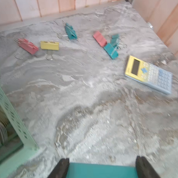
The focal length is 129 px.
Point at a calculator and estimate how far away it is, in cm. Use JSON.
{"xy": [148, 74], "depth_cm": 42.2}
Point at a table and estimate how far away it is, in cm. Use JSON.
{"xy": [80, 100], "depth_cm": 35.0}
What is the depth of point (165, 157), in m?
0.343
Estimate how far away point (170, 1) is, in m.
0.490
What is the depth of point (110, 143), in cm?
32.5
